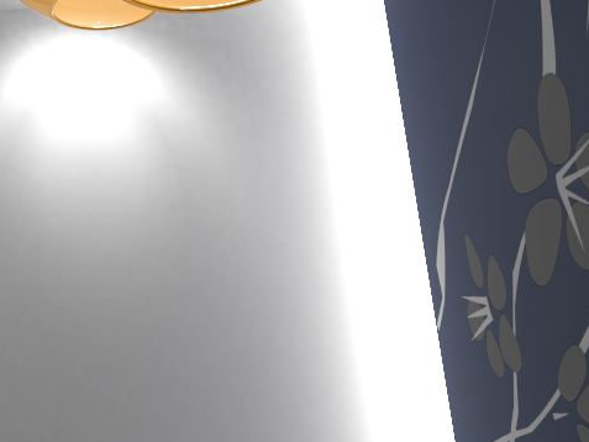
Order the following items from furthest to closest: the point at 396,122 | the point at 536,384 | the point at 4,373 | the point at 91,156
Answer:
the point at 396,122 → the point at 91,156 → the point at 4,373 → the point at 536,384

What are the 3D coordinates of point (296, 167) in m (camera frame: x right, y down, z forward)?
(0.01, -0.24, 5.02)

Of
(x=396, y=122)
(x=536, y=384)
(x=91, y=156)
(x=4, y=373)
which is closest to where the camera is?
(x=536, y=384)

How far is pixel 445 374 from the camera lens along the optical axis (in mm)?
4617

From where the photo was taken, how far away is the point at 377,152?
16.8ft

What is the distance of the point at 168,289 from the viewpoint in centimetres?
476

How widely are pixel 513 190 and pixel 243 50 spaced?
174 centimetres

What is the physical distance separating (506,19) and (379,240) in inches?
59.0

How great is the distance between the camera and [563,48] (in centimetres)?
343

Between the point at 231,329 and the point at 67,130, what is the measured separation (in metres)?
1.12

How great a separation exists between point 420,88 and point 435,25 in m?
0.31

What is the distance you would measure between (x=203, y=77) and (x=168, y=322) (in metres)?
1.14

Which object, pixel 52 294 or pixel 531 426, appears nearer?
pixel 531 426

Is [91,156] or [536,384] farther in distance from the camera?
[91,156]

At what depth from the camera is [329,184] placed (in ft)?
16.5

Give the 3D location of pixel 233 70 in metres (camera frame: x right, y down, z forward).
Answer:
(-0.28, -0.68, 5.06)

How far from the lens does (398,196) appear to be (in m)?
5.10

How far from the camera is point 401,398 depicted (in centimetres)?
488

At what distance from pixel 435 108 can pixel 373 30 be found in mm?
924

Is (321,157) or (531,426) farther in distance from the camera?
(321,157)

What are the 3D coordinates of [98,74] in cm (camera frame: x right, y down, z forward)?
(-87, -64, 492)

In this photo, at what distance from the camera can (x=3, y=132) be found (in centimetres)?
476

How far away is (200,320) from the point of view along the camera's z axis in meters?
4.76
